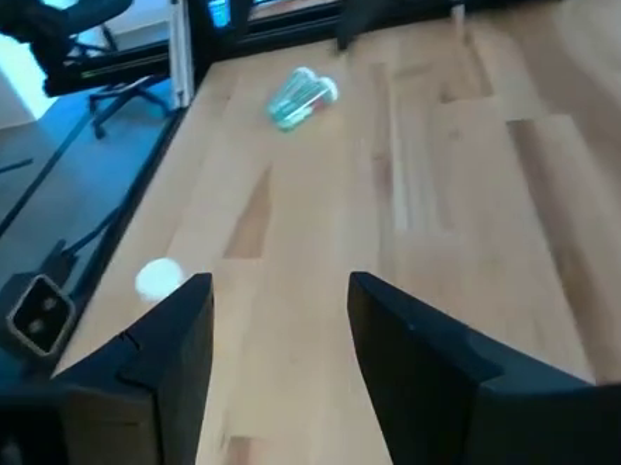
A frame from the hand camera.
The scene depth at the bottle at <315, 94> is 447 millimeters.
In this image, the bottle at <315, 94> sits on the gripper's right.
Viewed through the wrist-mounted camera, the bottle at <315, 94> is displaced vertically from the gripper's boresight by 6 millimeters up.
